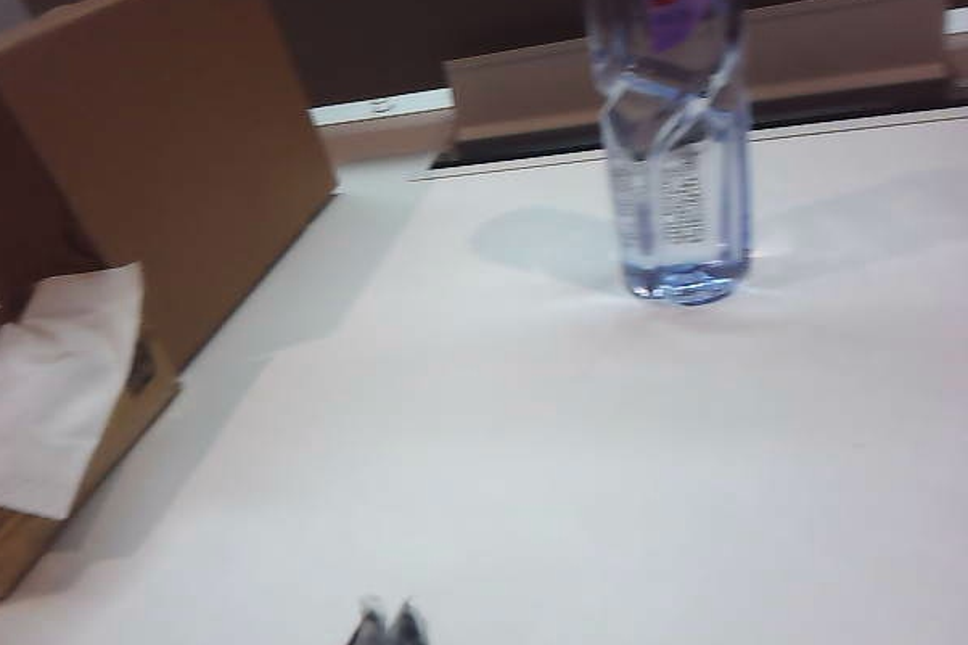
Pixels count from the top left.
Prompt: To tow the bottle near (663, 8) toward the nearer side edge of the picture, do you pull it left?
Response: No

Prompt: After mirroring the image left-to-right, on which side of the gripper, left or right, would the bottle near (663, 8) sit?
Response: Left

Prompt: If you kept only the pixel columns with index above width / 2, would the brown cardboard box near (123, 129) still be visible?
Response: No

